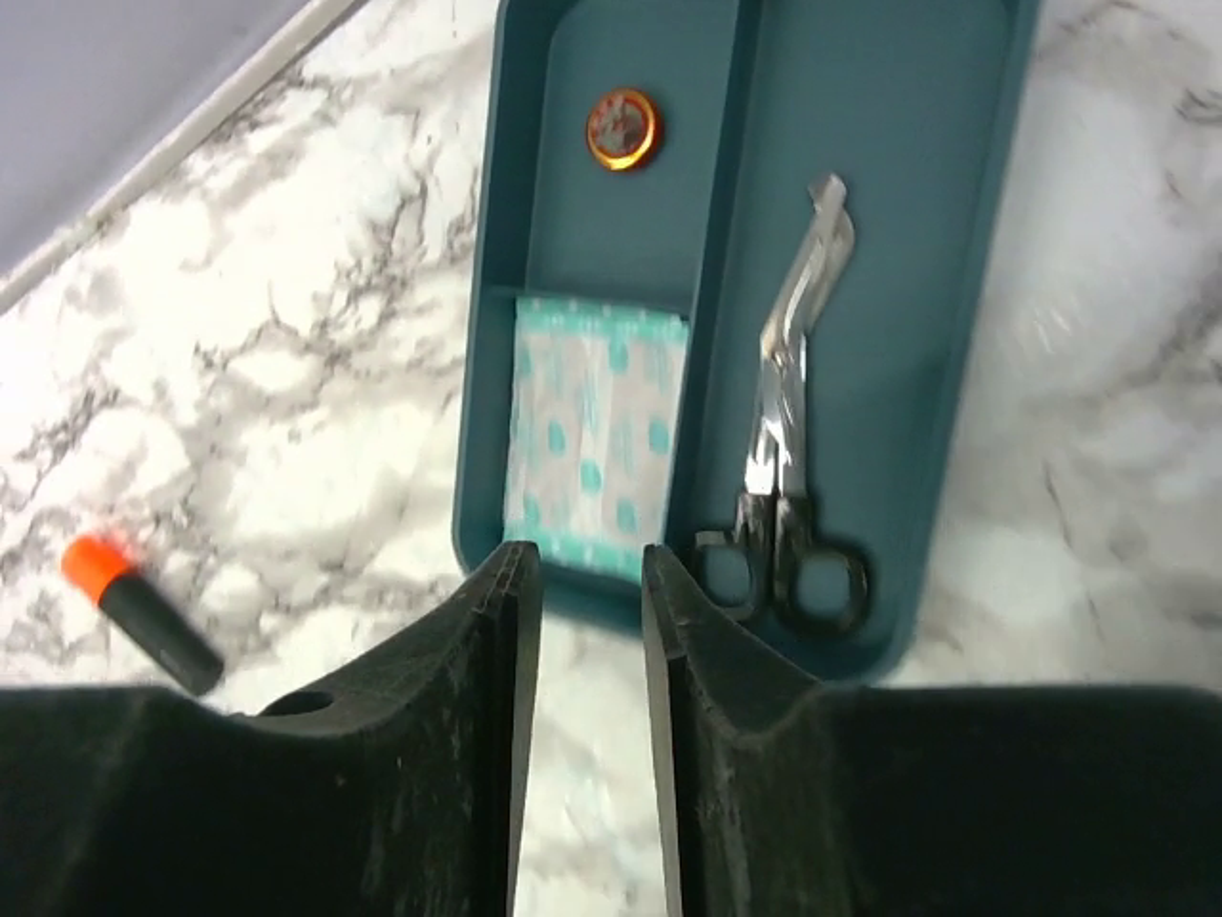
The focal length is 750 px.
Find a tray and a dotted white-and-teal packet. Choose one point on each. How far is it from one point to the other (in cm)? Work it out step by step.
Tray: at (898, 230), depth ≈ 22.3 cm
Dotted white-and-teal packet: at (596, 430), depth ≈ 26.7 cm
Difference across the image ≈ 10.9 cm
Depth difference = 26.7 − 22.3 = 4.4 cm
Total distance = √(difference across the image² + depth difference²) = √(10.9² + 4.4²) = 11.8 cm
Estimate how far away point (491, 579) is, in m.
0.121
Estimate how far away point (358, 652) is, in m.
0.333
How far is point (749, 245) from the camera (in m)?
0.241
